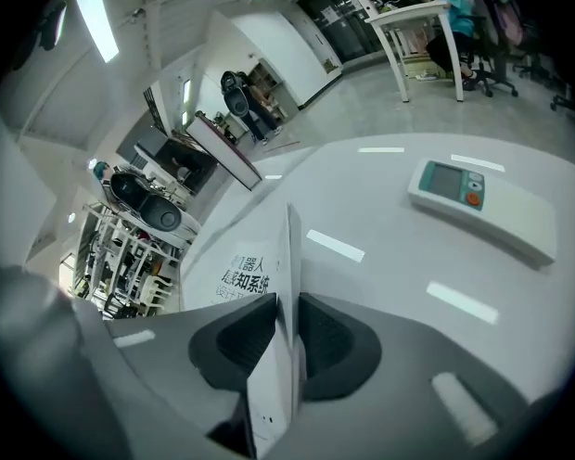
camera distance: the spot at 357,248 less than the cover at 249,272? yes
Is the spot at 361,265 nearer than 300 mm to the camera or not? yes
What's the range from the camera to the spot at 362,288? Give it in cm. 11.3 cm
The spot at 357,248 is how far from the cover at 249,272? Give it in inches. 6.5 in
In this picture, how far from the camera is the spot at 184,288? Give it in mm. 348 mm
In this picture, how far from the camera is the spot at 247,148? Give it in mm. 2731 mm
